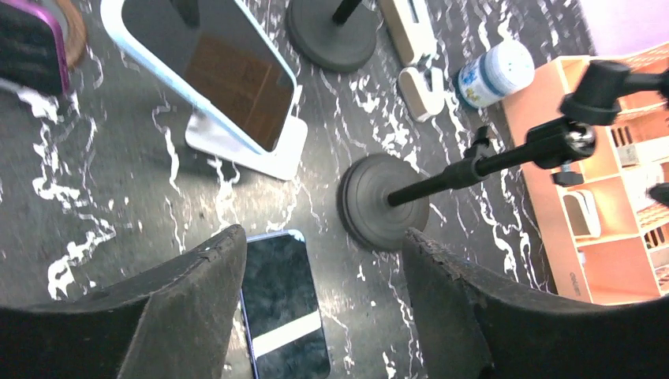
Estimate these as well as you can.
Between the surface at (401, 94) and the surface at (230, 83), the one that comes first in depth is the surface at (230, 83).
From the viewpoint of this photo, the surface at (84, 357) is 2.1 inches away.
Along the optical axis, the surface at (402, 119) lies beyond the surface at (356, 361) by 3.0 inches.
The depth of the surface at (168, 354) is 3.0 inches.
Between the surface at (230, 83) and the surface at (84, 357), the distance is 7.7 inches.
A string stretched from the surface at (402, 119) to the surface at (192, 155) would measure 9.8 inches.
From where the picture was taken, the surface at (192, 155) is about 12.5 inches away.
